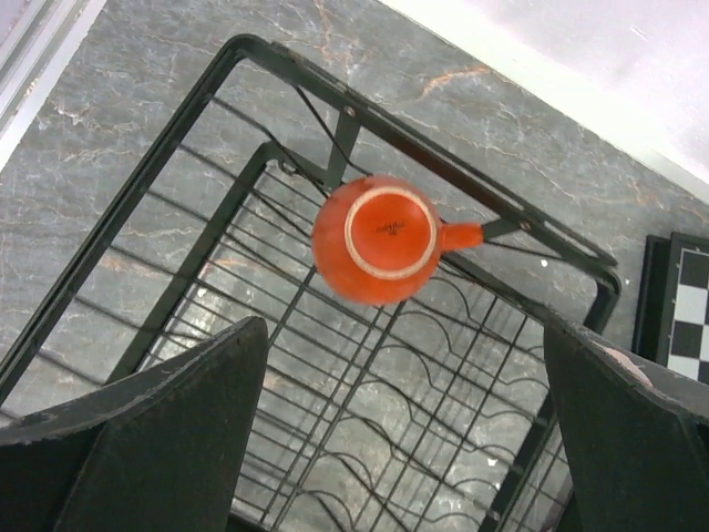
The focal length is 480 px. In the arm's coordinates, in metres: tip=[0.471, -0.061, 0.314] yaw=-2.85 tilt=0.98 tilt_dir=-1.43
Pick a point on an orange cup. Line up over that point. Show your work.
Orange cup: at (380, 235)
Where the gripper would land: (337, 313)
Offset right in the picture ≈ 0.000 m
Offset up in the picture ≈ 0.034 m
Picture right, in the arm's axes = (cos(yaw), sin(yaw)) = (cos(-2.85), sin(-2.85)) = (-0.958, -0.287)
Picture up, in the arm's axes = (-sin(yaw), cos(yaw)) = (0.287, -0.958)
Move = offset right · picture right + offset up · picture up = 0.000 · (-0.958, -0.287) + 0.034 · (0.287, -0.958) = (0.010, -0.033) m
Goal = tip + move = (0.471, -0.061) + (0.010, -0.033) = (0.481, -0.094) m
Distance to move = √(0.010² + (-0.033)²) = 0.034 m
Lined up to begin with (within 0.02 m)? 0.034 ≥ 0.02, so no
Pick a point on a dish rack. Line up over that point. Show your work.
Dish rack: at (407, 438)
Where the gripper would land: (337, 313)
Offset right in the picture ≈ 0.062 m
Offset up in the picture ≈ -0.113 m
Picture right, in the arm's axes = (cos(yaw), sin(yaw)) = (cos(-2.85), sin(-2.85)) = (-0.958, -0.287)
Picture up, in the arm's axes = (-sin(yaw), cos(yaw)) = (0.287, -0.958)
Move = offset right · picture right + offset up · picture up = 0.062 · (-0.958, -0.287) + (-0.113) · (0.287, -0.958) = (-0.092, 0.090) m
Goal = tip + move = (0.471, -0.061) + (-0.092, 0.090) = (0.379, 0.029) m
Distance to move = √((-0.092)² + 0.090²) = 0.129 m
Lined up to begin with (within 0.02 m)? 0.129 ≥ 0.02, so no
